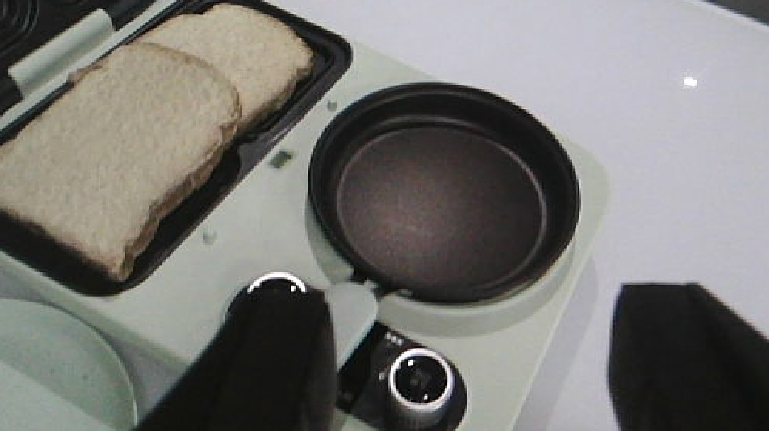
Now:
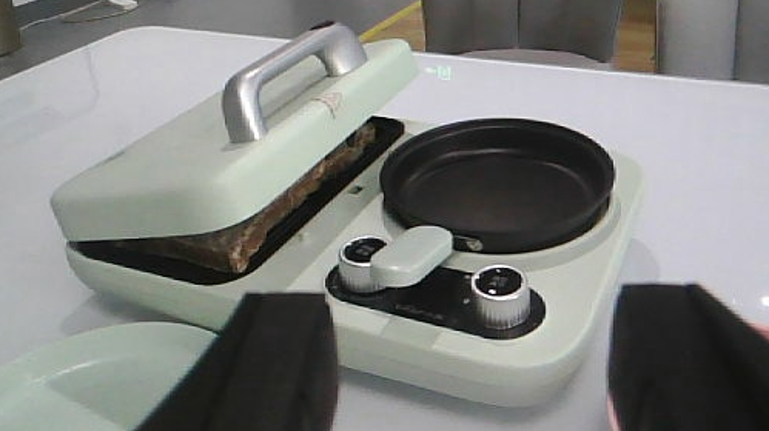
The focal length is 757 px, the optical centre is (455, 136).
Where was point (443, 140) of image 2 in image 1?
[390, 105]
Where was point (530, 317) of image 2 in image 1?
[448, 415]
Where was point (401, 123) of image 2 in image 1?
[349, 46]
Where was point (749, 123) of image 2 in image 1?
[741, 77]
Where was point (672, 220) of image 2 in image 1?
[628, 217]
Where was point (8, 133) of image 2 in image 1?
out of view
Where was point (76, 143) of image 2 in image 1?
out of view
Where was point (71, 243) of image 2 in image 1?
out of view
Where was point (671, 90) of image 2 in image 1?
[668, 4]
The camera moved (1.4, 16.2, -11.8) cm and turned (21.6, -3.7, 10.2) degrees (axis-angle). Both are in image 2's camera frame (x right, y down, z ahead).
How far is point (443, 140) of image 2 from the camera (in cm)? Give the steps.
In image 1: (390, 105)
Lens distortion: small
Corrected for the turn = (390, 105) rotated by (-21.6, 3.7, -10.2) degrees = (459, 407)
Disparity in y = 407 - 140 = 267 px
Pixels from centre = 407 - 136 = 271 px
Depth = (focal length * move down - pixels from centre * move ahead) / disparity = (757 * 16.2 - 271 * (-11.8)) / 267 = (12263.4 - (-3197.8)) / 267 = 15461.2 / 267 = 57.9 cm
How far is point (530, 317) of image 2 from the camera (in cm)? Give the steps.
In image 1: (448, 415)
Lens distortion: small
Corrected for the turn = (448, 415) rotated by (-21.6, 3.7, -10.2) degrees = (595, 805)
Disparity in y = 805 - 317 = 488 px
Pixels from centre = 805 - 136 = 669 px
Depth = (focal length * move down - pixels from centre * move ahead) / disparity = (757 * 16.2 - 669 * (-11.8)) / 488 = (12263.4 - (-7894.2)) / 488 = 20157.6 / 488 = 41.3 cm
